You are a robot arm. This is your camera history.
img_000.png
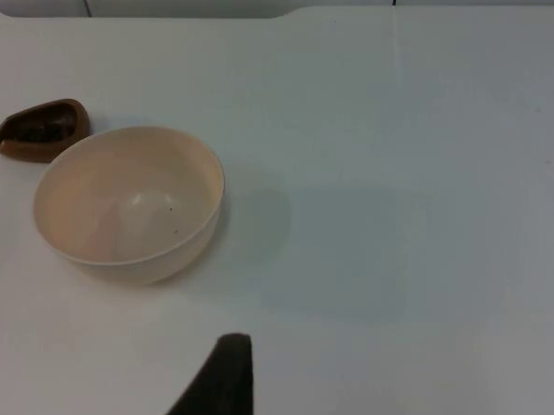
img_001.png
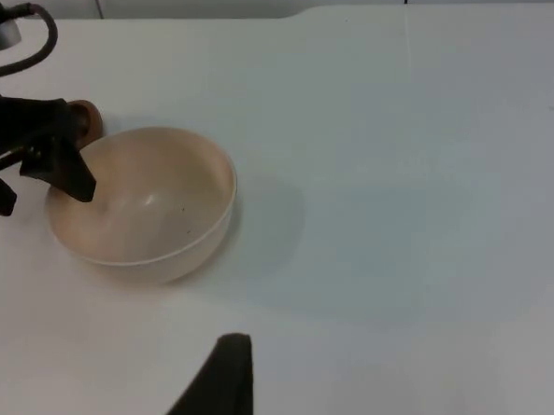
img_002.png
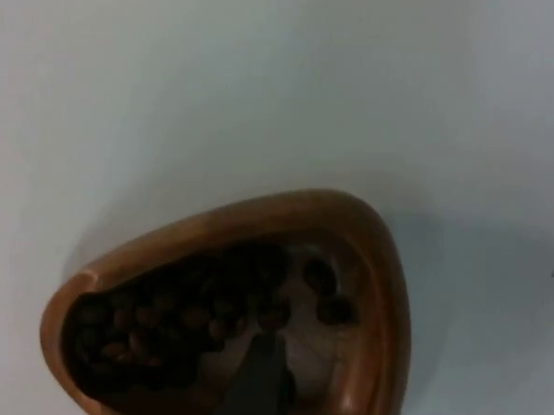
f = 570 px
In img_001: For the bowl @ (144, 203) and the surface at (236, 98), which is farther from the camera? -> The surface at (236, 98) is farther.
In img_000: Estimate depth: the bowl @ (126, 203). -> Its depth is about 20.0 inches.
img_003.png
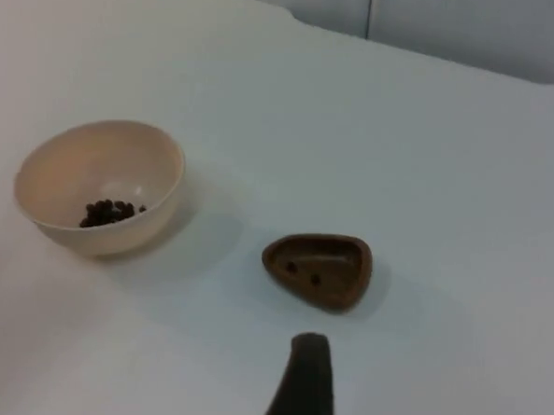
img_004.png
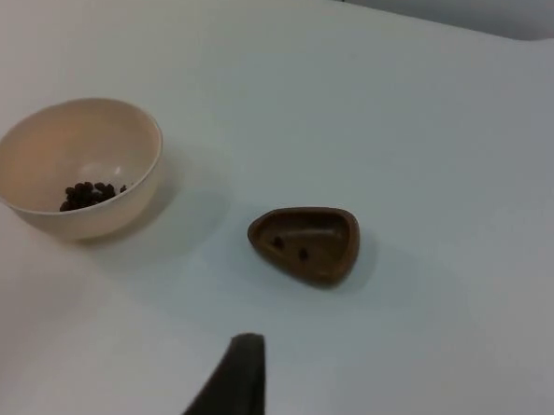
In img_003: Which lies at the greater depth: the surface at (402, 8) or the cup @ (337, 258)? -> I think the surface at (402, 8).
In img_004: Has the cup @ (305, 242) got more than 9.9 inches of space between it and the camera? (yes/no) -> yes
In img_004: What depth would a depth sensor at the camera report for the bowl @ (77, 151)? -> 21.6 inches from the camera.
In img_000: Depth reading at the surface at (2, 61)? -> Roughly 26.6 inches from the viewpoint.
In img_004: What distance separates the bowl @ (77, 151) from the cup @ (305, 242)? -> approx 9.5 inches
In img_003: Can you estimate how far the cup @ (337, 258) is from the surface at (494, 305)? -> My estimate is 5.2 inches.
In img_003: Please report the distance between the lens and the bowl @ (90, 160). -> Somewhere near 21.9 inches.
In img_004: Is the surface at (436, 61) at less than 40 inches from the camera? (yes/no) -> yes
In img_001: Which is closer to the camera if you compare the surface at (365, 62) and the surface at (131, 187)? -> The surface at (131, 187) is in front.
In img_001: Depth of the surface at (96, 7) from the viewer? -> Around 29.9 inches.
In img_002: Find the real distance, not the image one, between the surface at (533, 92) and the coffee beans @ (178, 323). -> Around 4.7 inches.
